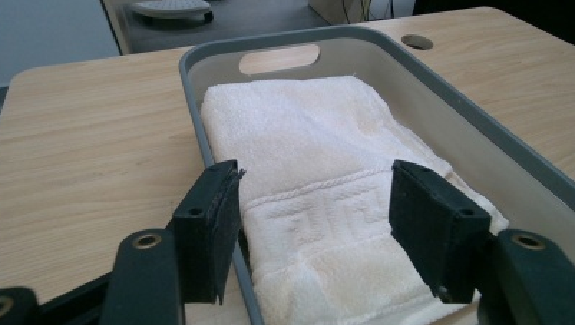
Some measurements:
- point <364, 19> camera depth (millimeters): 1583
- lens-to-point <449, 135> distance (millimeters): 248
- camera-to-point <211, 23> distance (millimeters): 1752
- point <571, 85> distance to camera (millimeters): 427
